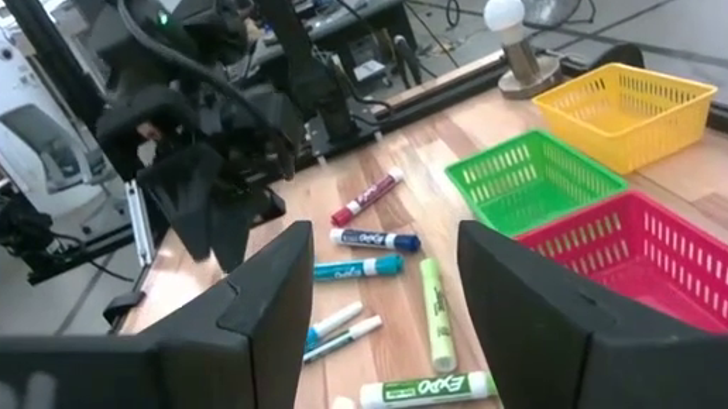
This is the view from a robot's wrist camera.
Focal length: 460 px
### For the TCP to reach the red basket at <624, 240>, what translation is needed in the TCP frame? Use centimeters. Digits only. Positive means left and up and forward.
(-21.4, -13.3, 22.0)

### how far left-right is the green-and-white marker at <457, 387> relative to the hand
Use centimeters. Digits only. Positive means left.
-7.0

### How far must the end effector move forward until its tips are level with the green-and-white marker at <457, 387>? Use centimeters. Digits only.
14.4

